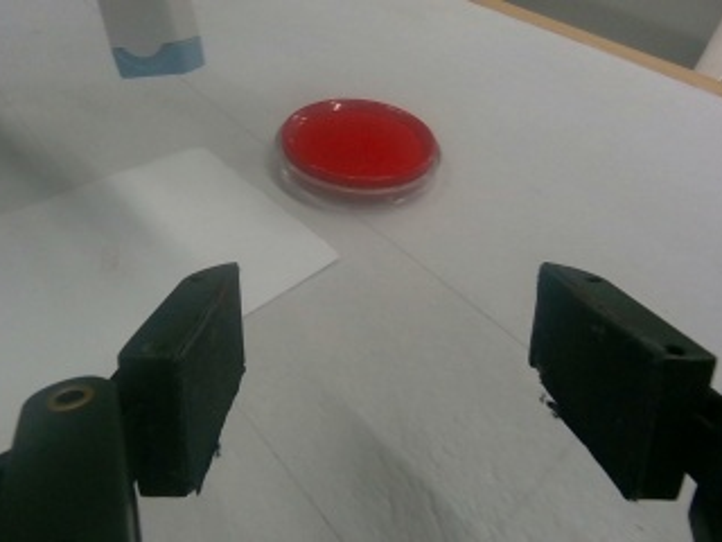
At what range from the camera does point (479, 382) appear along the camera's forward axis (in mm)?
164

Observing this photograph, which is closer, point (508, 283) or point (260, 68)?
point (508, 283)

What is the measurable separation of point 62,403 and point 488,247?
0.585ft

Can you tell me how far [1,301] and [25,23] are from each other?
0.861 feet

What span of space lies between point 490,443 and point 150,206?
0.17 metres

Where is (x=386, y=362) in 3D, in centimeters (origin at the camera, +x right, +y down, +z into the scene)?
(0.9, 3.1, 16.6)

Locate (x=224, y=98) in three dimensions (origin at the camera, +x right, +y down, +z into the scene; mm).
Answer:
(-79, -100, 282)

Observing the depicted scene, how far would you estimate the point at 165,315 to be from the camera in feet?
0.25

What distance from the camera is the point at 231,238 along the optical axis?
0.657 feet

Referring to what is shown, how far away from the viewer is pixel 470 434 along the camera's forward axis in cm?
15.0

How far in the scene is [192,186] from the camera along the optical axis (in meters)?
0.22

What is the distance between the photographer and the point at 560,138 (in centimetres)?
28.4

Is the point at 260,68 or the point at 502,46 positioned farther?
the point at 502,46

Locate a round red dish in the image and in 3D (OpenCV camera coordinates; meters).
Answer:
(359, 145), at (-0.001, -0.060, 0.235)

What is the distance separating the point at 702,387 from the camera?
66mm

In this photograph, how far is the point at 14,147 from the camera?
0.751 feet

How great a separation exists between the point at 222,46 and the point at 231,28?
0.116 ft

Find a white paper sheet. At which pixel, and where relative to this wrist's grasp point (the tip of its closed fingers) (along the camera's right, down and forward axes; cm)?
(59, 294), offset (-11.3, 0.2, 5.8)

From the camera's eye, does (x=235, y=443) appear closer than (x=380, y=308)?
Yes

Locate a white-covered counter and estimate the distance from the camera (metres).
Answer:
[567, 170], 0.262 metres
